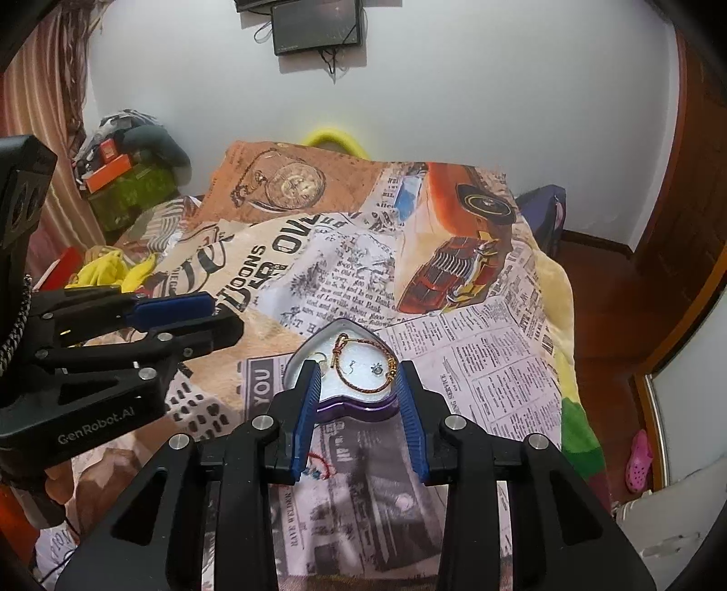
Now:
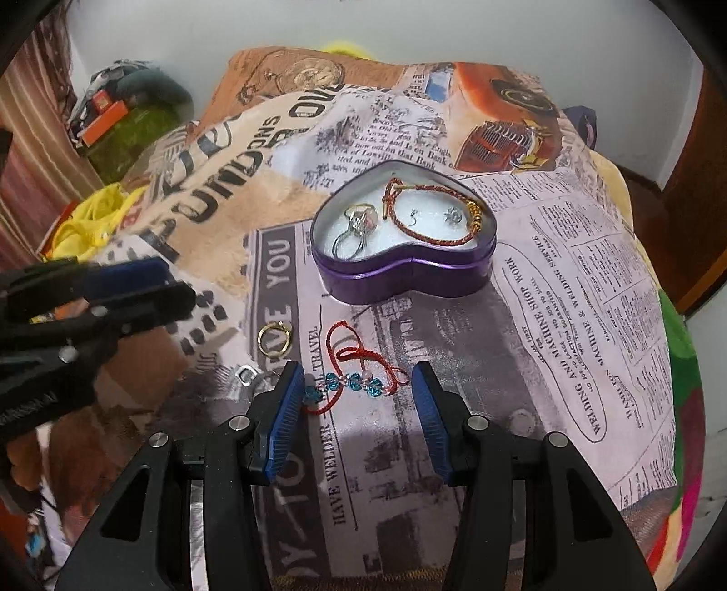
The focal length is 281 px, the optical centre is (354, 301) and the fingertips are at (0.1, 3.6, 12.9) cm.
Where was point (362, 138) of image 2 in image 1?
[327, 282]
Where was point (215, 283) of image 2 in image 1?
[219, 398]
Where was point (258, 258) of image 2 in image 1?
[248, 382]
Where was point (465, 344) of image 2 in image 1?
[373, 454]
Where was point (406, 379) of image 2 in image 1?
[335, 471]
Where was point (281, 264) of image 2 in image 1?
[263, 389]
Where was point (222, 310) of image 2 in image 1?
[225, 418]
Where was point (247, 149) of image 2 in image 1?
[239, 276]
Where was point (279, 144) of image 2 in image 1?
[263, 286]
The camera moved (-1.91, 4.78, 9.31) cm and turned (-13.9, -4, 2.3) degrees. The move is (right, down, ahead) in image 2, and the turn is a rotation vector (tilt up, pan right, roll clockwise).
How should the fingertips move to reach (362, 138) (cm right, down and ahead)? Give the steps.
In image 1: (327, 282)
Lens distortion: too large to triangulate
Estimated depth ≈ 22.7 cm
Right of the camera ≈ 0.8 cm
Down from the camera ≈ -14.9 cm
From the fingertips = (right, down, depth) - fingertips = (0.8, -14.9, 22.7) - (0.1, 3.6, 12.9) = (0.7, -18.5, 9.8) cm
Between the fingers? no
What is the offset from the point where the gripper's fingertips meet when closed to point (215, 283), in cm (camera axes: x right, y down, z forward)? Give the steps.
In image 1: (219, 398)
Lens distortion: too large to triangulate
Estimated depth ≈ 16.1 cm
Right of the camera ≈ -8.7 cm
Down from the camera ≈ -1.1 cm
From the fingertips = (right, down, depth) - fingertips = (-8.7, -1.1, 16.1) - (0.1, 3.6, 12.9) = (-8.8, -4.7, 3.2) cm
Between the fingers? no
